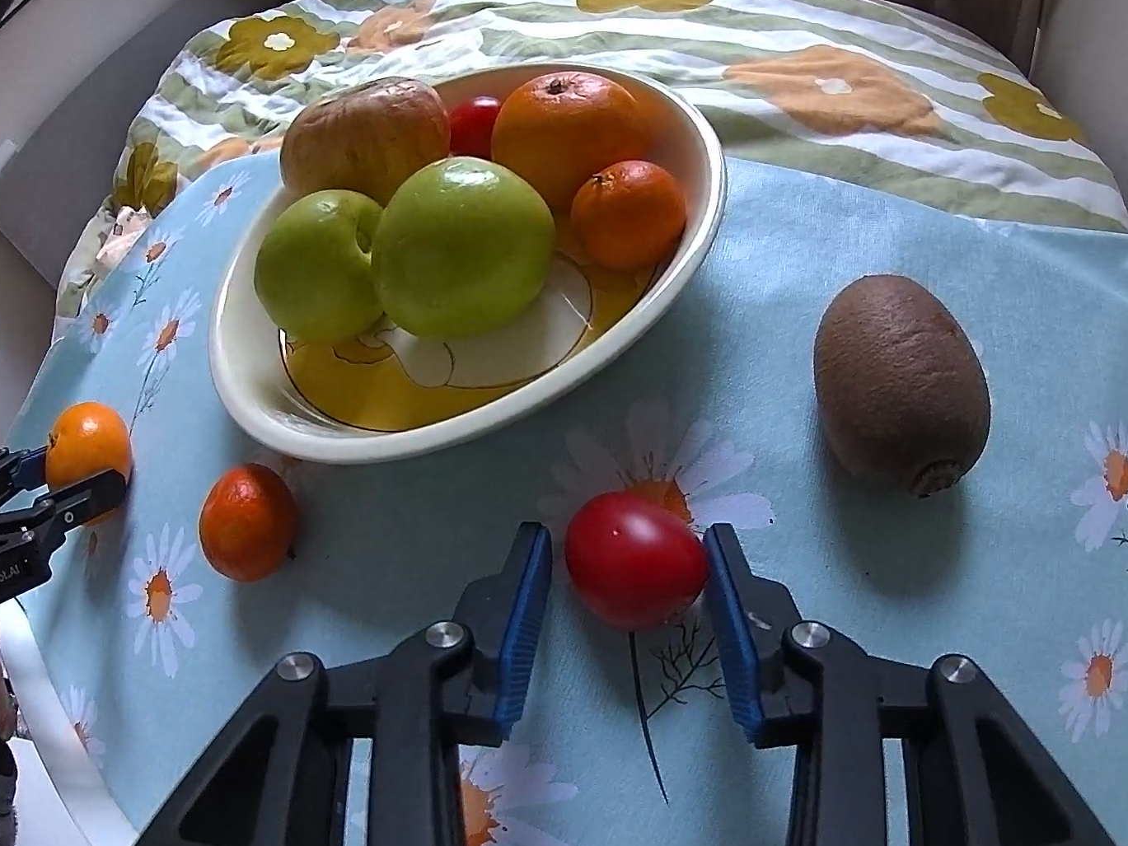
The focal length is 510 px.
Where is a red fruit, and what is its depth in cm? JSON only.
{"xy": [475, 122], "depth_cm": 18.6}
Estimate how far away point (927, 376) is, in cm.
10.6
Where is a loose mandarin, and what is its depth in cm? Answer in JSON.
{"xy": [246, 521], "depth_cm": 11.5}
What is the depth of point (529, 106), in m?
0.15
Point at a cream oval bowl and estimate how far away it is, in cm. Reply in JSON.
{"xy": [671, 278], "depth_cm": 12.4}
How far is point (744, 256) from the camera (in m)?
0.17
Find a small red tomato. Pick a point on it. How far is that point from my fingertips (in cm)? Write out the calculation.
Where the fingertips would meet: pixel (626, 551), depth ~ 12.9 cm
Small red tomato: pixel (634, 571), depth ~ 10.6 cm
Forward = object depth - fingertip depth = 10.6 - 12.9 = -2.3 cm
Right of the fingertips ~ 0.1 cm
Down from the fingertips ~ -0.2 cm
Distance = sqrt(forward**2 + right**2 + down**2) = sqrt((-2.3)**2 + 0.1**2 + (-0.2)**2) = 2.3 cm
